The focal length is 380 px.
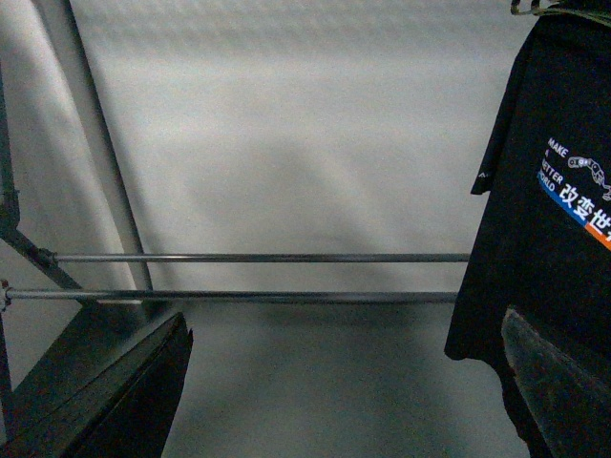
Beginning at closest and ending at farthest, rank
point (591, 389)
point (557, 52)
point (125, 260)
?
point (591, 389) < point (557, 52) < point (125, 260)

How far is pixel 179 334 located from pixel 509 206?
0.79 metres

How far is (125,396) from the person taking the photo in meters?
0.07

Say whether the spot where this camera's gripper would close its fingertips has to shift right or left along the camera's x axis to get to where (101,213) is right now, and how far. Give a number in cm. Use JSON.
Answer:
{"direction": "left", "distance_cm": 72.7}

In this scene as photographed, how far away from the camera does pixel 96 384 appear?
0.224 feet

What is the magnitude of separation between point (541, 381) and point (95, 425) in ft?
0.31

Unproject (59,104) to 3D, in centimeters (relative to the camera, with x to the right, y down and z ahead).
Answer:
(-74.6, -39.2, 114.1)

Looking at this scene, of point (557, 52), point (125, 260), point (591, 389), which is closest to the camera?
point (591, 389)

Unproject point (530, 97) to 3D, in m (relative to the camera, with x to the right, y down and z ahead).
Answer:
(0.385, -0.234, 0.646)

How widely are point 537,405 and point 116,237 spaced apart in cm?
149.1

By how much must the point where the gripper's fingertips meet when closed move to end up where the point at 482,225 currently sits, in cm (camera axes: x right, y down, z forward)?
(36.0, -3.9, 68.8)

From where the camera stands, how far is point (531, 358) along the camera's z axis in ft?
0.28

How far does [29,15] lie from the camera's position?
3.351 feet

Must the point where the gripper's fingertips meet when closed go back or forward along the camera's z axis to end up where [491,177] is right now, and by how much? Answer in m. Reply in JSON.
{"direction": "forward", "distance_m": 0.656}

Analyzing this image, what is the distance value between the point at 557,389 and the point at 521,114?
27.86 inches

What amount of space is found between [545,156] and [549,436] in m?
0.70

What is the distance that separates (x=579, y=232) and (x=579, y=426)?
0.69m

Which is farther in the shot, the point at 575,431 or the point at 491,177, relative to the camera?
the point at 491,177

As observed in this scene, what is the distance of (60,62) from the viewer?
1084 mm

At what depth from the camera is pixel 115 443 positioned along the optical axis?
2.86 inches

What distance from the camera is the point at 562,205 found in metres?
0.64

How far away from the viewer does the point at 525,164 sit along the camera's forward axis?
701 millimetres

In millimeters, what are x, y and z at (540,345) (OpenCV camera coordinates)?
(52, 25, 84)

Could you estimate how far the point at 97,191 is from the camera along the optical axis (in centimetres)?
128.7

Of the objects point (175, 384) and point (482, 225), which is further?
point (482, 225)

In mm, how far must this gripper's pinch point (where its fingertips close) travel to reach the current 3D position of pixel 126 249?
1486
